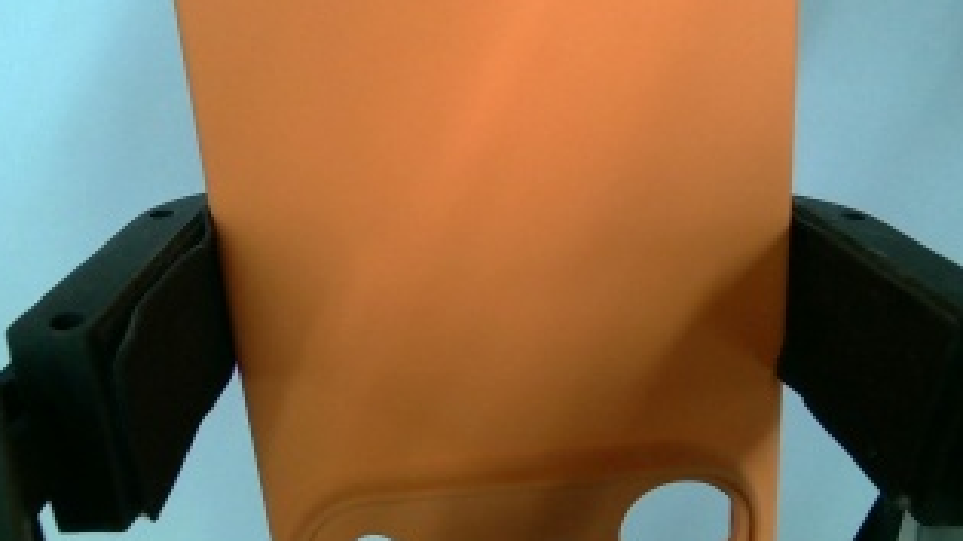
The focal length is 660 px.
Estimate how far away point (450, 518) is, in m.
0.088
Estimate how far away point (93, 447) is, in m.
0.061
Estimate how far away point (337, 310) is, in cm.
8.0
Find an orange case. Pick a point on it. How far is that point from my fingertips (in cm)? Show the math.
Where the fingertips would meet: at (518, 270), depth ≈ 11.2 cm
Orange case: at (493, 41), depth ≈ 7.4 cm
Ahead = object depth − fingertip depth = 7.4 − 11.2 = -3.8 cm
Right of the fingertips ≈ -0.6 cm
Down from the fingertips ≈ -2.8 cm
Distance = √(ahead² + right² + down²) = √((-3.8)² + (-0.6)² + (-2.8)²) = 4.8 cm
